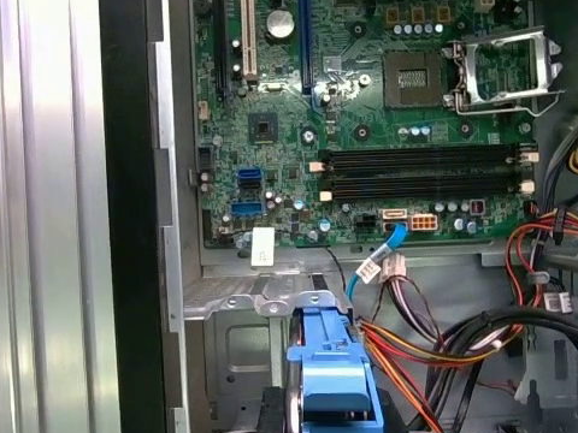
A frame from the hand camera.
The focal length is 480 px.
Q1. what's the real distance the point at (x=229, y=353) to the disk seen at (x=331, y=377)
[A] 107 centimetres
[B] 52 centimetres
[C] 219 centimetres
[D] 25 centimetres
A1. D

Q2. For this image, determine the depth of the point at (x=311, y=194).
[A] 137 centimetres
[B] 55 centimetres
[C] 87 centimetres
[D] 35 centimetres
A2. D

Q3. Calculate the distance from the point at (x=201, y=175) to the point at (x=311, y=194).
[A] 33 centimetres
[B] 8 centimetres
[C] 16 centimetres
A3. B

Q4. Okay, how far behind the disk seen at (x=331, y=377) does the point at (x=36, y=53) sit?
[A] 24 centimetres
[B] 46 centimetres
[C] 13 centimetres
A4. A

